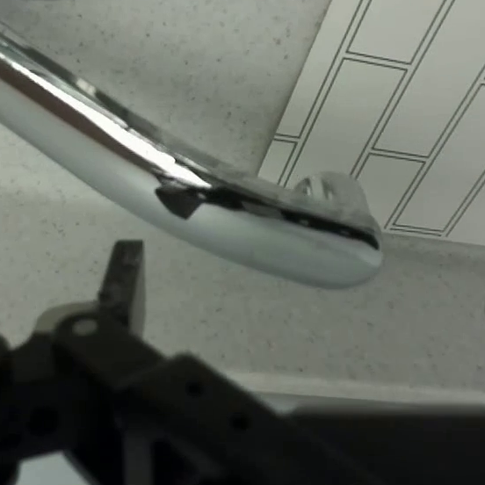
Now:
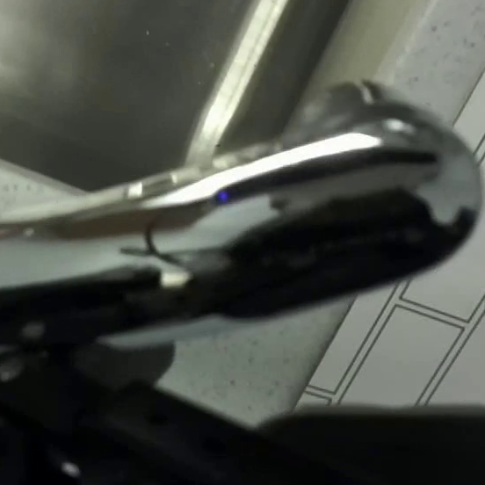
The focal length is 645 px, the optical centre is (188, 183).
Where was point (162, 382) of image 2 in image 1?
on the gripper
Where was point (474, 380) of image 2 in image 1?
out of view
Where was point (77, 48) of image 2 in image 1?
out of view
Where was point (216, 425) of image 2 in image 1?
on the gripper
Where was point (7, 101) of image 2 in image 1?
out of view
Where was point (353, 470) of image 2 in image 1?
on the gripper
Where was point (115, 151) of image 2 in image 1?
out of view
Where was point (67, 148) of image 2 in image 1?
out of view
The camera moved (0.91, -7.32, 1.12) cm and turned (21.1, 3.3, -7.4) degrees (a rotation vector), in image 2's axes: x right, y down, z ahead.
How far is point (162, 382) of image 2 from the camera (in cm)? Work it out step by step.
Same point in image 1: it moves with the camera, so can't triangulate
Depth ≈ 9.3 cm
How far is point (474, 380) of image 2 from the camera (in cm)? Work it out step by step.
Same point in image 1: out of view, so can't triangulate
Depth ≈ 27.7 cm
